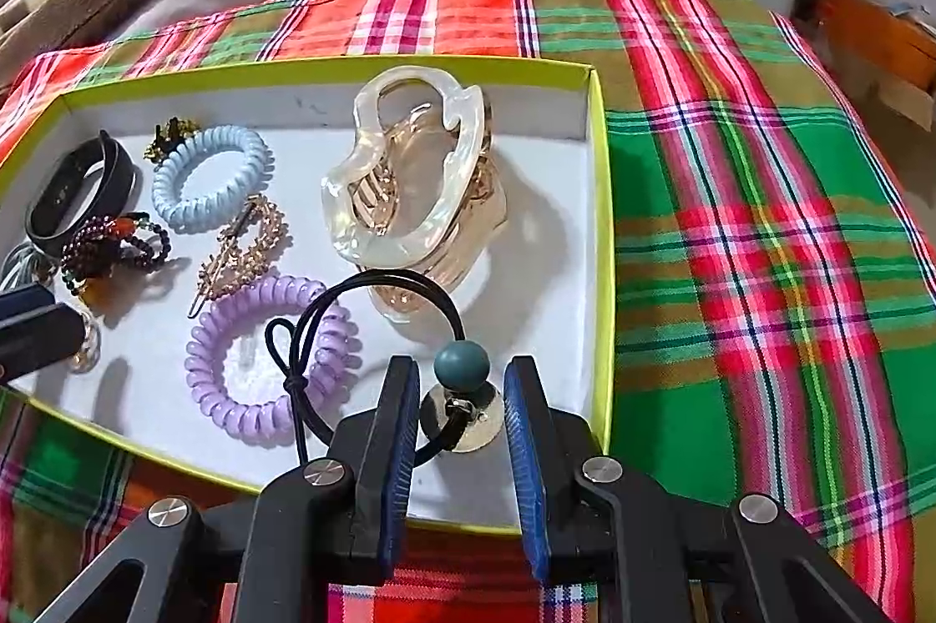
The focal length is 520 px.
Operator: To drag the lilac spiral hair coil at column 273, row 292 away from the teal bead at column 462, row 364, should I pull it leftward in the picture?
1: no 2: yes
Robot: 2: yes
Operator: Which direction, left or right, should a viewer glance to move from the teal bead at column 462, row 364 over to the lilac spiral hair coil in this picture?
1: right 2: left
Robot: 2: left
